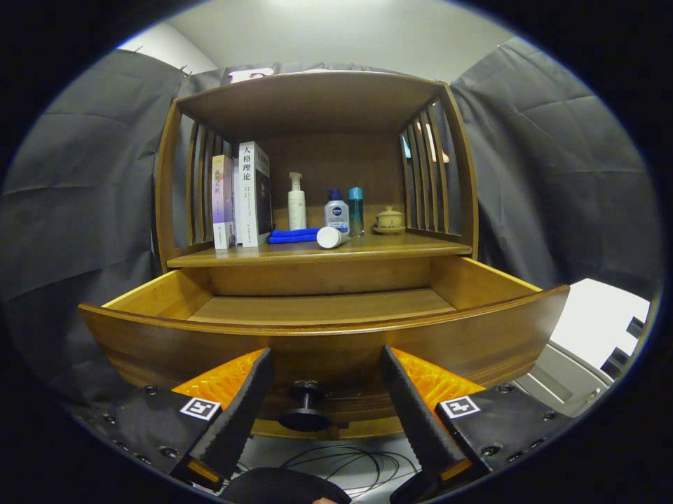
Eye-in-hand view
The point at (352, 278) is at a depth of eighteen inches.
The point at (329, 213) is at a depth of twenty-two inches.
The point at (248, 385) is at a depth of four inches.
The point at (313, 136) is at a depth of twenty-five inches.
The point at (247, 311) is at a depth of sixteen inches.
The point at (307, 150) is at a depth of twenty-five inches.
The camera is separated from the point at (493, 262) by thirty-five inches.
